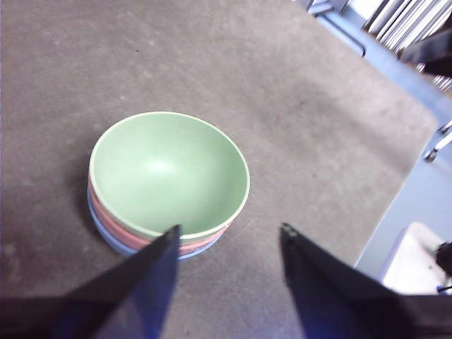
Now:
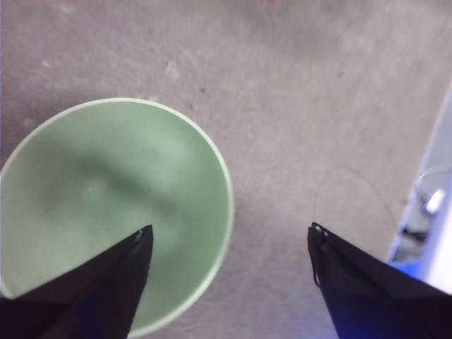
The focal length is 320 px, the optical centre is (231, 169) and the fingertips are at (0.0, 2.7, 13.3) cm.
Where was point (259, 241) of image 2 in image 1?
[236, 261]
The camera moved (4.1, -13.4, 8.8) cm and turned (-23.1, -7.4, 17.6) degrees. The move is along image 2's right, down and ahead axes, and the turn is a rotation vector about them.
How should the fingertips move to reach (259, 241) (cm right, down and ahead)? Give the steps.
Match in image 1: (236, 261)
Lens distortion: small
Corrected for the turn = (236, 261) rotated by (23.1, 7.4, -17.6) degrees = (284, 119)
Disparity in y = 119 − 241 = -122 px
Pixels from centre = 119 − 169 = -50 px
Depth = (focal length × move down − pixels from centre × move ahead) / disparity = (320 × (-13.4) − (-50) × 8.8) / (-122) = (-4288 − (-440)) / (-122) = -3848 / (-122) = 31.5 cm
Right of the camera = (x − centre x) × depth / focal length = (259 − 231) × 31.5 / 320 = 2.8 cm
Down from the camera = (y − centre y) × depth / focal length = (241 − 169) × 31.5 / 320 = 7.1 cm
Offset = (right, down, depth) − fingertips = (2.8, 7.1, 31.5) − (0.0, 2.7, 13.3) = (2.8, 4.4, 18.2) cm
Between the fingers? no
